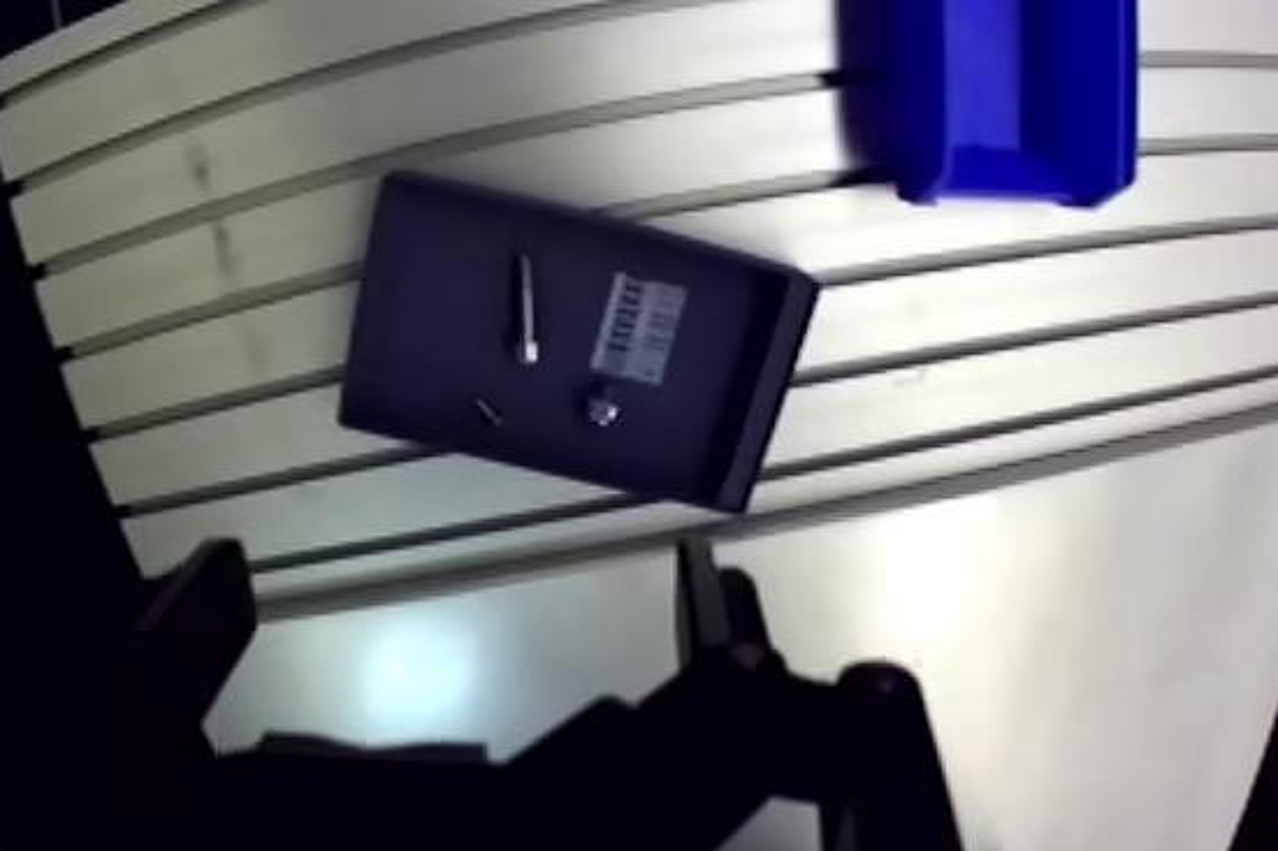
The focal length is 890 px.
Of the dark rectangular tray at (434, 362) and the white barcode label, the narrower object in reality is the white barcode label.
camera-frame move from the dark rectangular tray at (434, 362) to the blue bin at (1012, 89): 293mm to the right, 142mm up and 41mm back
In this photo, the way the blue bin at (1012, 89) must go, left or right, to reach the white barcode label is left.
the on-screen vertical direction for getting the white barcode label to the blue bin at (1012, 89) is up
